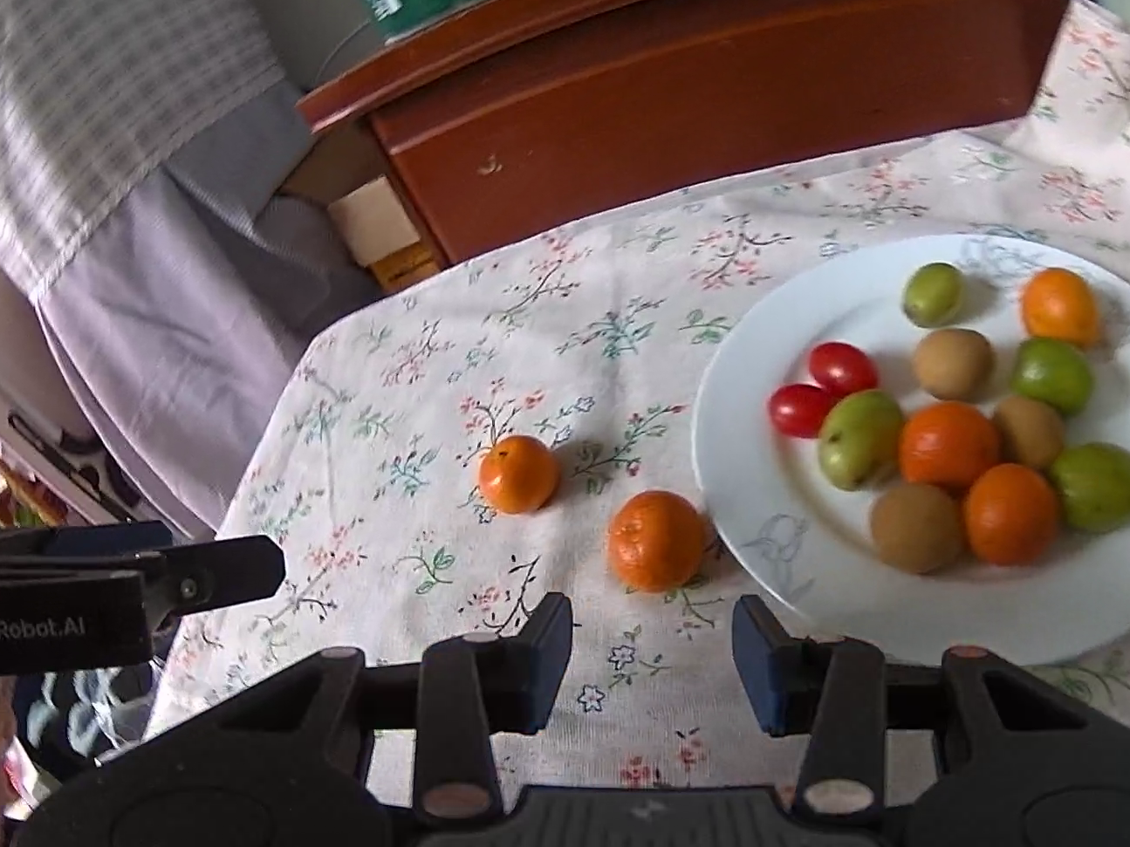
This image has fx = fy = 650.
Taking depth into account, the white plate located at <793, 529> and the orange located at <657, 529> are 4.4 centimetres apart.
A gripper closing on the orange located at <657, 529> needs an opening of about 3.2 centimetres.
